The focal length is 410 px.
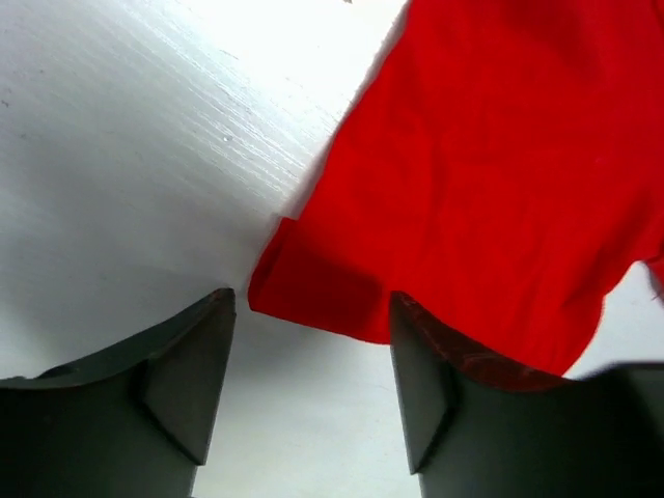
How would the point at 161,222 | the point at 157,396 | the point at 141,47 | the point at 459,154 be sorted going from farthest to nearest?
the point at 459,154 → the point at 161,222 → the point at 141,47 → the point at 157,396

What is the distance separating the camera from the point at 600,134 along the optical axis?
16.8 centimetres

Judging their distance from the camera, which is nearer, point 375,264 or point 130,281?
point 130,281

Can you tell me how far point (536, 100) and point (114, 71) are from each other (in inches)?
5.68

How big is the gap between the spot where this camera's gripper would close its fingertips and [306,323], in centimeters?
2.0

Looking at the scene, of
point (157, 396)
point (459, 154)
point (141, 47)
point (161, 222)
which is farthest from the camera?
point (459, 154)

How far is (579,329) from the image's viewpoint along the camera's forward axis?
0.216 meters

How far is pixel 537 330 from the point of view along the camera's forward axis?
209 mm

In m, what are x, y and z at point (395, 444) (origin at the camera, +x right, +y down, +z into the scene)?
(0.039, 0.104, 0.220)

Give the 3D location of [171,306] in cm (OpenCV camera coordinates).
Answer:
(-5.5, 1.9, 14.7)

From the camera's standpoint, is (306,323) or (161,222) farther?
(306,323)

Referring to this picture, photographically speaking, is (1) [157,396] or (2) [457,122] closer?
(1) [157,396]

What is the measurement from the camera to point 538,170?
166 mm

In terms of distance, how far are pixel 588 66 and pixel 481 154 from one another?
0.170 feet

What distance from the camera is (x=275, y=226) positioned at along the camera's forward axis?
144 millimetres

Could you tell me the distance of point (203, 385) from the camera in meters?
0.118

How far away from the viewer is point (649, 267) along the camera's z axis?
0.698 feet

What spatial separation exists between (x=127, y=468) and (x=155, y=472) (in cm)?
1.2

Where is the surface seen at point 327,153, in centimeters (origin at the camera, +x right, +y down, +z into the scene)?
(0.1, -3.4, 13.8)

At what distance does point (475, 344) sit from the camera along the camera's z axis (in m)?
0.094

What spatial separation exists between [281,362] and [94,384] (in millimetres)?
112

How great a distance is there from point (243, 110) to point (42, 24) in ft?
0.176

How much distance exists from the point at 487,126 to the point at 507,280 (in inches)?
2.95

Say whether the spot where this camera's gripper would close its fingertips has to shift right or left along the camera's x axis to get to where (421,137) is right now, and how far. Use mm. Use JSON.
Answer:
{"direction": "right", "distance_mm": 40}

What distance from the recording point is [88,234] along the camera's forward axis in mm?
128

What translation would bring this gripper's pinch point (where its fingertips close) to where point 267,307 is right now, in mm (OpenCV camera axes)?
(-16, 4, 6)

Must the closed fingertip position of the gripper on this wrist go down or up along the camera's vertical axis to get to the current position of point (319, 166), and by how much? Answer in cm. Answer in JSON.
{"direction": "up", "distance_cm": 4.6}
